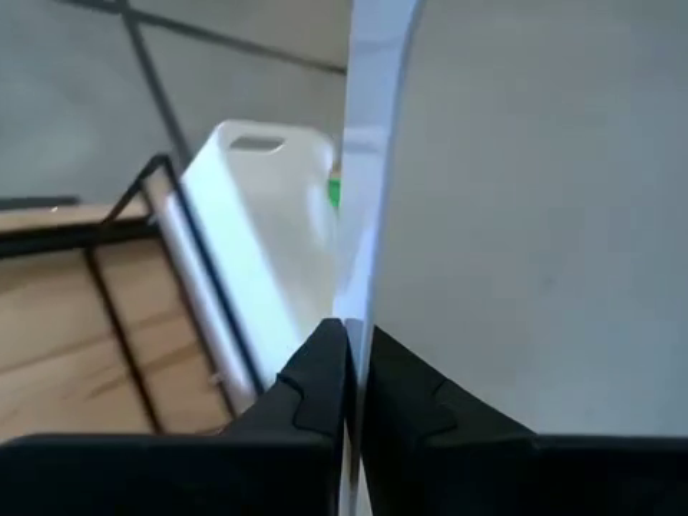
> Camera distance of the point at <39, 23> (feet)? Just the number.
5.2
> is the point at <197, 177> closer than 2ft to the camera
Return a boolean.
True
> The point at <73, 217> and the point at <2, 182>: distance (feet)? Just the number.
3.6
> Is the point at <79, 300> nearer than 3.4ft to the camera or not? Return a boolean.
True
